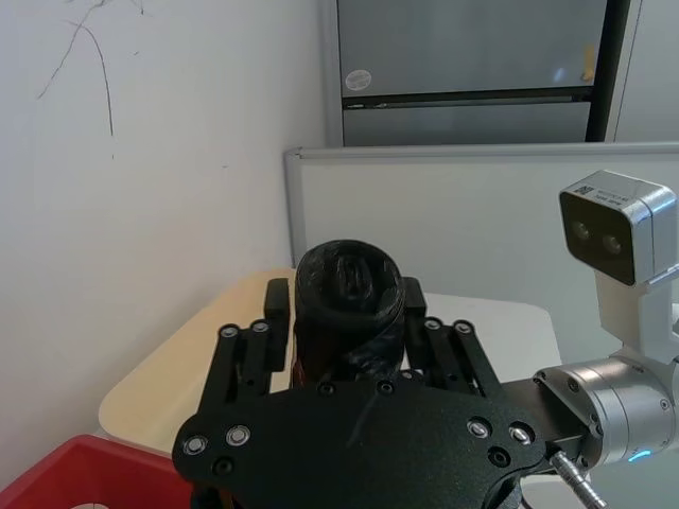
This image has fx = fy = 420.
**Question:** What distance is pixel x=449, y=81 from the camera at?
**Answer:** 110.3 centimeters.

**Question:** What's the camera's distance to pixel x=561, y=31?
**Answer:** 100.9 centimeters.

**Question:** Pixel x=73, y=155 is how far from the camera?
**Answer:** 41.6 centimeters.

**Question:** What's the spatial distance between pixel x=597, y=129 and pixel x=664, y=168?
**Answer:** 38.4 centimeters.

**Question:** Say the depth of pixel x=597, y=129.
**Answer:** 105.8 centimeters.

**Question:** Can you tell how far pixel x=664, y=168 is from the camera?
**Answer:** 72.6 centimeters.

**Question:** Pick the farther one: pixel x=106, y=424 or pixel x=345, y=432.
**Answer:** Pixel x=106, y=424.

